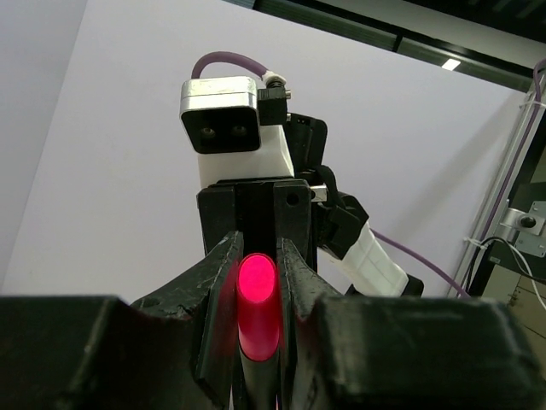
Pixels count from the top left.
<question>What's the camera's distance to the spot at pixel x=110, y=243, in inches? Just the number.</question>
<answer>32</answer>
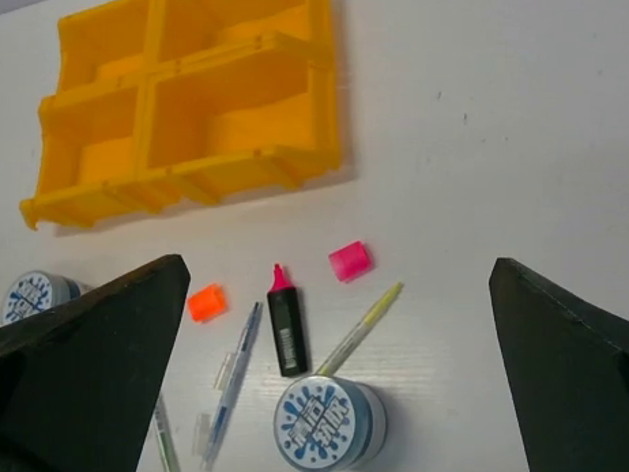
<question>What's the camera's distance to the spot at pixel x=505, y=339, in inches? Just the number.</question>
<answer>5</answer>
